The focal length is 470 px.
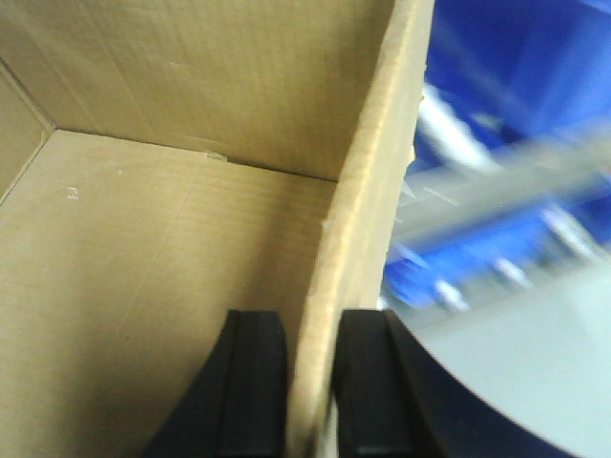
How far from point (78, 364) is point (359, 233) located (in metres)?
0.24

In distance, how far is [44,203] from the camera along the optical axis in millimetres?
355

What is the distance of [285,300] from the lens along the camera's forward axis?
31.3 cm

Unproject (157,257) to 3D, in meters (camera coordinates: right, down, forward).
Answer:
(-0.097, 0.029, 0.312)

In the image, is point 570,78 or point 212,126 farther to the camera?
point 570,78

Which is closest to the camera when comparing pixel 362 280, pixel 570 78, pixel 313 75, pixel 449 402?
pixel 449 402

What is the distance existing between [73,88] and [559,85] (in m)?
0.42

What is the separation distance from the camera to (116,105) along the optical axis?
13.55 inches

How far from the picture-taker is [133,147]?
0.38m

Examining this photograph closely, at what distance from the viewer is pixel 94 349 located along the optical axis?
292 mm

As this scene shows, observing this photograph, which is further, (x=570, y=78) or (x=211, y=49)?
(x=570, y=78)

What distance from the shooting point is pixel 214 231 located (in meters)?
0.32

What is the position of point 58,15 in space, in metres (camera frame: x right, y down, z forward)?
(-0.146, -0.117, 0.283)

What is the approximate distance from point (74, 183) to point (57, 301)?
0.299 ft

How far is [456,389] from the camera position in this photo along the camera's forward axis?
0.252ft

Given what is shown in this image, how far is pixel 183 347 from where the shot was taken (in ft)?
0.98

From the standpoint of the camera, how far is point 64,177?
14.24 inches

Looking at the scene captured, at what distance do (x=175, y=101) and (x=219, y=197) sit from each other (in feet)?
0.24

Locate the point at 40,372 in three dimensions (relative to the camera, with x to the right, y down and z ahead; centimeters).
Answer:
(-16.1, 9.8, 29.1)

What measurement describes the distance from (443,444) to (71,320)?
0.30 metres

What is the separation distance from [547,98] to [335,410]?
1.552 feet

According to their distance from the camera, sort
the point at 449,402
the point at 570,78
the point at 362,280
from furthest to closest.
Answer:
the point at 570,78 > the point at 362,280 > the point at 449,402

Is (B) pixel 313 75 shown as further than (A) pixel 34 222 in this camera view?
No
